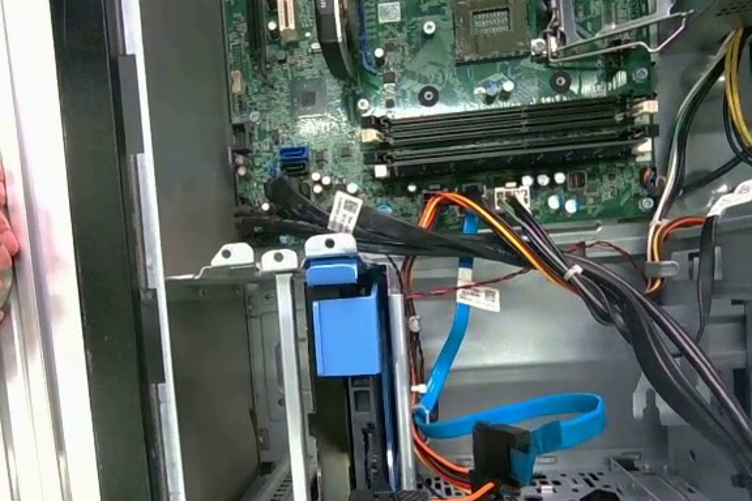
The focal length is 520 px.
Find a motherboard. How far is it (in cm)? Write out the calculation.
Position in the image: (394, 101)
Opposite edges: (231, 110), (654, 110)
Apparent size = 654 - 231 = 423 px
Actual size: about 23.9 cm
Distance = focal length * actual size / apparent size = 520 * 23.9 / 423 = 29.4 cm
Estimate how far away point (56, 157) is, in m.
0.35
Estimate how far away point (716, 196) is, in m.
0.30
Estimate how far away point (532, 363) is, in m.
0.32
